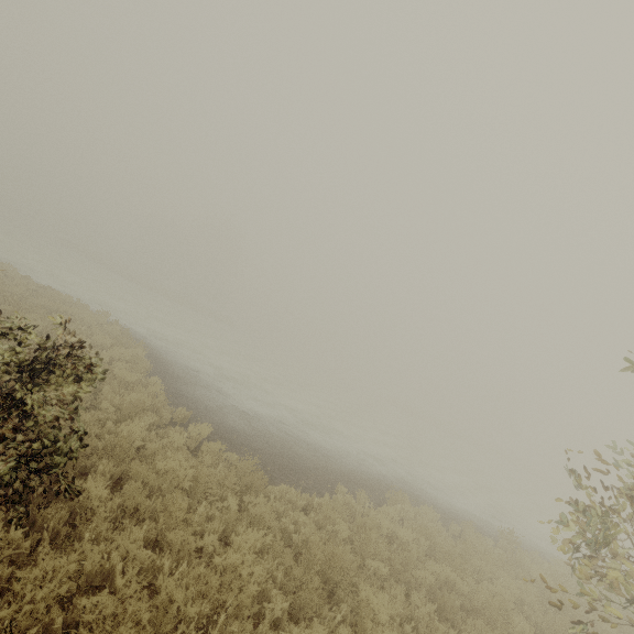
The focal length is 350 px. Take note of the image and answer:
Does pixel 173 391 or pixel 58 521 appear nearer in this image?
pixel 58 521

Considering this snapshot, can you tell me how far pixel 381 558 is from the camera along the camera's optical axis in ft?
23.0

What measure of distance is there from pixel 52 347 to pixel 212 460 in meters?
4.51

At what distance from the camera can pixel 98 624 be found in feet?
10.8

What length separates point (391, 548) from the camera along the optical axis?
799 centimetres

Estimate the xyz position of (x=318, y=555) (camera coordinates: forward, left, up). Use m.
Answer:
(5.66, -0.02, -3.96)

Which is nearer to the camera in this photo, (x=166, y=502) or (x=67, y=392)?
(x=67, y=392)

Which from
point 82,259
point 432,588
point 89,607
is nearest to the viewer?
point 89,607

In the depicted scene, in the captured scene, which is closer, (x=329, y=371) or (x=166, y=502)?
(x=166, y=502)

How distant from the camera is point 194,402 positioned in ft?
39.9

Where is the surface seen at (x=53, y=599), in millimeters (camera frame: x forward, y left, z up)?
(3558, 2793, -2999)

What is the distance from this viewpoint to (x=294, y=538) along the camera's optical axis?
6.37 m

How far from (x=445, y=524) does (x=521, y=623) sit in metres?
5.51

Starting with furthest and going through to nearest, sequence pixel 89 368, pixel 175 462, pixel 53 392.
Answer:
pixel 175 462, pixel 89 368, pixel 53 392

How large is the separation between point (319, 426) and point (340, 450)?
3024 millimetres

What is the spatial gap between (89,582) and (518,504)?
1111 inches

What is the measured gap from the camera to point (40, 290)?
50.1 feet
